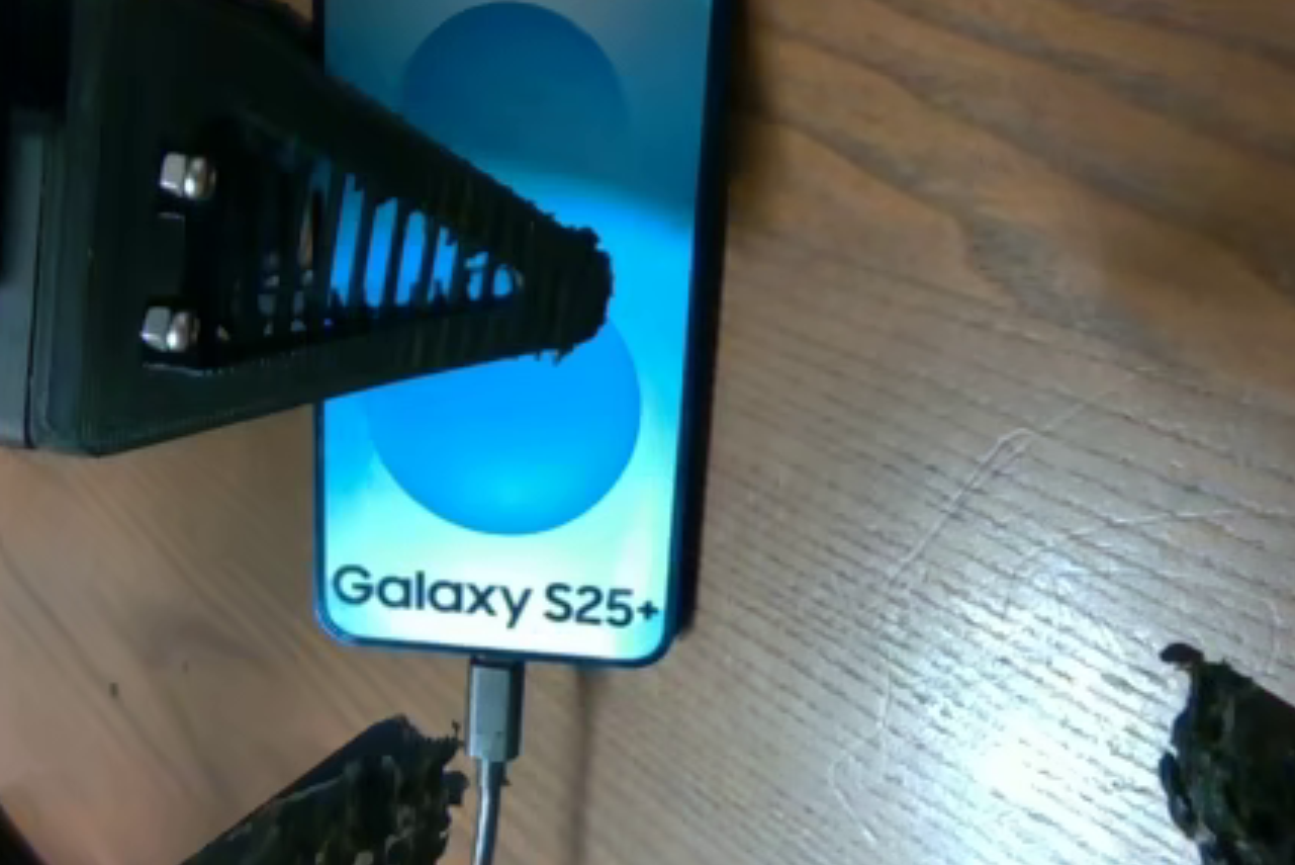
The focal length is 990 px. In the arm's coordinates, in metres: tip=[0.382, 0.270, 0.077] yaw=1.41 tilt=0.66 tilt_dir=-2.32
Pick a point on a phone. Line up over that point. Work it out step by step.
Phone: pixel (526, 1)
Spot straight below the gripper: (1045, 596)
Error right in the image: about -0.095 m
Error up in the image: about 0.107 m
Image right, in the arm's axes = (cos(yaw), sin(yaw)) = (cos(1.41), sin(1.41)) = (0.160, 0.987)
Image up, in the arm's axes = (-sin(yaw), cos(yaw)) = (-0.987, 0.160)
Move = error right * image right + error up * image up = -0.095 * (0.160, 0.987) + 0.107 * (-0.987, 0.160) = (-0.121, -0.077) m
New position = tip + move = (0.382, 0.270) + (-0.121, -0.077) = (0.261, 0.193) m
Length of the move = sqrt((-0.121)^2 + (-0.077)^2) = 0.143 m
Already lined up (within 0.02 m)? 0.143 >= 0.02, so no
